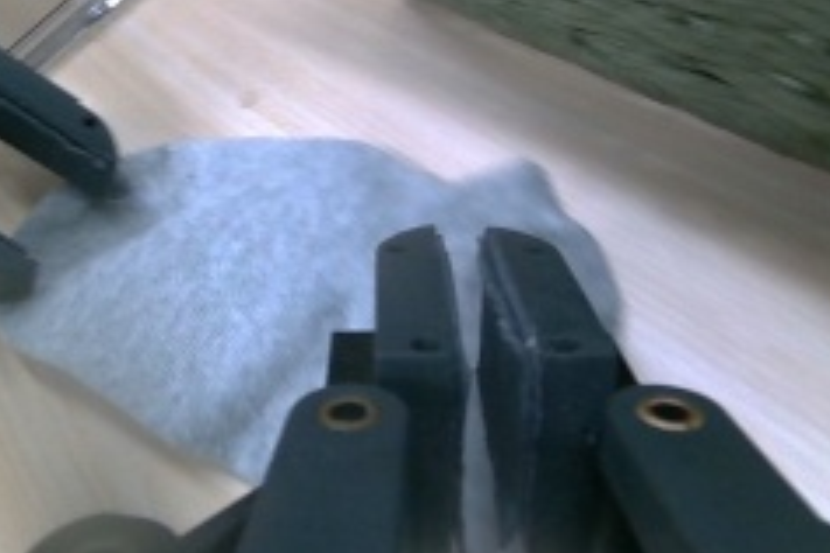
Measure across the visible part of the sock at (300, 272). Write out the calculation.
Real size: about 11.6 cm
Endpoints: (63, 371), (541, 172)
Apparent size = sqrt((541 - 63)^2 + (371 - 172)^2) = 518 px
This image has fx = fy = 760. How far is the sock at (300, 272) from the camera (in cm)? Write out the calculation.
Depth = focal length * real size / apparent size = 760 * 11.6 / 518 = 17.0 cm
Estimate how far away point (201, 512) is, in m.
0.147
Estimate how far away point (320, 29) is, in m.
0.214
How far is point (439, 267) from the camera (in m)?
0.094
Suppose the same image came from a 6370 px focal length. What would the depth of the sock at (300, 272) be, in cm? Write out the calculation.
Depth = focal length * real size / apparent size = 6370 * 11.6 / 518 = 142.6 cm
